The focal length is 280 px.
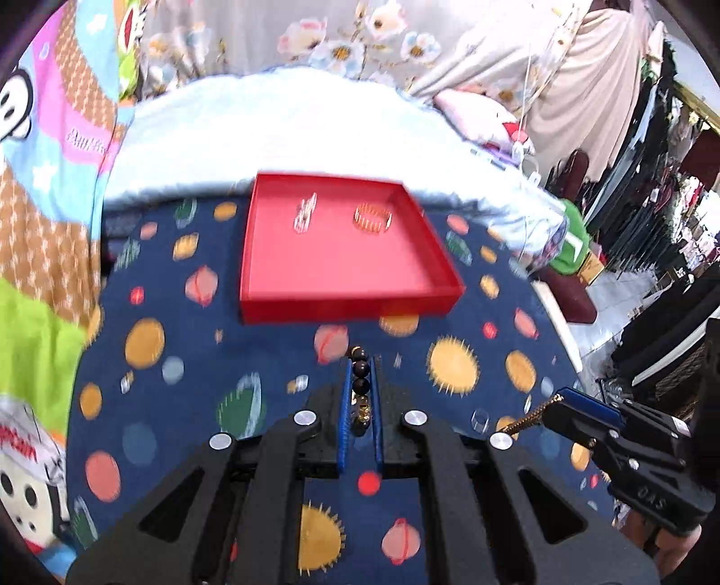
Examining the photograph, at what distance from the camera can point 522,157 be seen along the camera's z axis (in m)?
0.609

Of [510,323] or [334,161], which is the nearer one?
[510,323]

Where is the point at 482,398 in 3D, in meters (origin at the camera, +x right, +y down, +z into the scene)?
(0.138, 0.120, 0.275)

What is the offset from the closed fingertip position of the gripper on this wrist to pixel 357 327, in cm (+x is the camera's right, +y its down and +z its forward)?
(-0.3, 0.3, 16.7)

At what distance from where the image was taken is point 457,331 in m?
0.328

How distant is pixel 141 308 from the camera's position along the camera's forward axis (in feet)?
0.799

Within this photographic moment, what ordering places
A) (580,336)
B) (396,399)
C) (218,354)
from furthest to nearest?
(580,336) > (218,354) > (396,399)

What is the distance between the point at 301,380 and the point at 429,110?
3.871 ft

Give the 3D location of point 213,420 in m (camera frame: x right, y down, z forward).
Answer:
(-0.130, 0.113, 0.200)

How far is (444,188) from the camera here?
51.3cm

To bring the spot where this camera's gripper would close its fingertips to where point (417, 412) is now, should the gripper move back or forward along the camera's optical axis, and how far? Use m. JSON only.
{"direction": "back", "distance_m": 0.050}

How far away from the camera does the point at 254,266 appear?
316 millimetres

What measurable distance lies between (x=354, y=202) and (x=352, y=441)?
36.4cm

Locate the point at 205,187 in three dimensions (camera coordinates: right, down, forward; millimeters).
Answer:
(-238, -162, 357)

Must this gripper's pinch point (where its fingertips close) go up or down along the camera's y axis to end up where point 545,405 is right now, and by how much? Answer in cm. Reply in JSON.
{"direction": "down", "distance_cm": 3.4}

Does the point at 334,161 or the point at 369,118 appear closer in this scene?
the point at 334,161

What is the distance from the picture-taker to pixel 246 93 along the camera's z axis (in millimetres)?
671

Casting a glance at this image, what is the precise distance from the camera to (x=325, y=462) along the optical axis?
65 millimetres

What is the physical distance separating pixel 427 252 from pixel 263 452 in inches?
13.81

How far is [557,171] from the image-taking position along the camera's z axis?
38.62 inches

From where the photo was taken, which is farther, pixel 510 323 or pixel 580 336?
pixel 580 336

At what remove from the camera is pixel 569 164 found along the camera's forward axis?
94.4 cm

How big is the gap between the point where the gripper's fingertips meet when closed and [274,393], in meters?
0.141

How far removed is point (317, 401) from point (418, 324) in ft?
0.796

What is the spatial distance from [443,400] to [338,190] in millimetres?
345

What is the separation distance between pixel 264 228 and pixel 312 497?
32.8cm

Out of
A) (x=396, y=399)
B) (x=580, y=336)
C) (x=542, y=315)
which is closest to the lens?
(x=396, y=399)
